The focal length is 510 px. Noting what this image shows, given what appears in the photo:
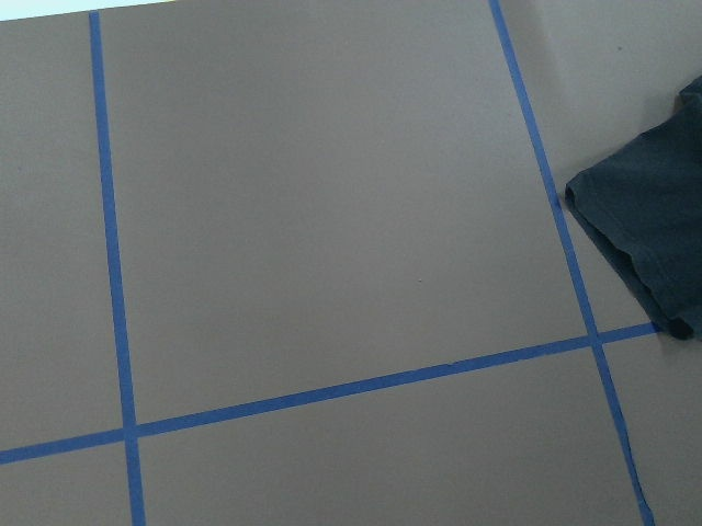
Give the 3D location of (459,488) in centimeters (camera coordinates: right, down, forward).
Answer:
(8.8, 18.2, 41.8)

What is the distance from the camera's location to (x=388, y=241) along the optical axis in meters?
0.46

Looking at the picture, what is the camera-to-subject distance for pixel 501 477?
1.385 feet

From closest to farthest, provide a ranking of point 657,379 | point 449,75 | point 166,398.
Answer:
point 166,398, point 657,379, point 449,75

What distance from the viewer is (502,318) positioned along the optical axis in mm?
453

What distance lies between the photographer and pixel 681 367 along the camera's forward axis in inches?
17.91

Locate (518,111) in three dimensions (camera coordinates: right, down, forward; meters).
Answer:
(0.164, -0.153, 0.503)

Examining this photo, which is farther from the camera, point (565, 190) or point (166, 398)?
point (565, 190)

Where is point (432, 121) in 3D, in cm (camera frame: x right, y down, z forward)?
(7.8, -14.0, 49.3)

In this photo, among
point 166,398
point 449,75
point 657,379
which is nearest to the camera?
point 166,398

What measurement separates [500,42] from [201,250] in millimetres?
364

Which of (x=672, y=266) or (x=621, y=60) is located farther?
(x=621, y=60)

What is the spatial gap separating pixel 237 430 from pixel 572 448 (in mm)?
281

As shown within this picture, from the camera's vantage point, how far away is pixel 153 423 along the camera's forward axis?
41.1 centimetres

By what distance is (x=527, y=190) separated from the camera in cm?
48.4

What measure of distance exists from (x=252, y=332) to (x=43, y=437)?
182 mm

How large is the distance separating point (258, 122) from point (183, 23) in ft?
0.42

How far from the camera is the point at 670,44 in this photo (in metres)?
0.54

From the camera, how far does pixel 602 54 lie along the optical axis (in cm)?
52.7

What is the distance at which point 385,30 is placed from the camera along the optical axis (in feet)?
1.68

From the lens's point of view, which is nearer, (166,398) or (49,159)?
(166,398)

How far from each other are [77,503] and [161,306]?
0.537 feet

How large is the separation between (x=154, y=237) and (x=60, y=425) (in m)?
0.17
